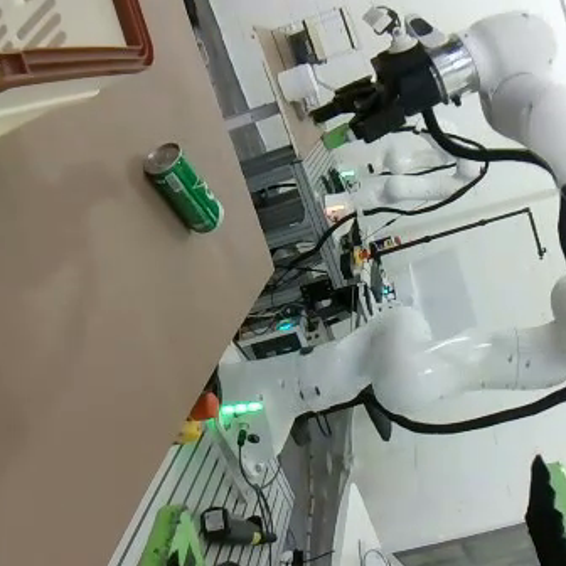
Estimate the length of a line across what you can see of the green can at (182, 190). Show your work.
Real size ~ 5.4 cm
Edges: (166, 203), (200, 178)
Size in pixels = sqrt((200 - 166)**2 + (203 - 178)**2) = 42 px
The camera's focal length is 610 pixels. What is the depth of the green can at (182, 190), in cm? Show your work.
Distance from the camera = focal length * real size / size in pixels = 610 * 5.4 / 42 = 78.4 cm
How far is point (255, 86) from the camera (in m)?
4.242
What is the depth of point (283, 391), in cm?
103.9
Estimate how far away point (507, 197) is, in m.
4.211
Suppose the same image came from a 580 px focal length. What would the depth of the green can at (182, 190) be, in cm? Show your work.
Distance from the camera = focal length * real size / size in pixels = 580 * 5.4 / 42 = 74.6 cm
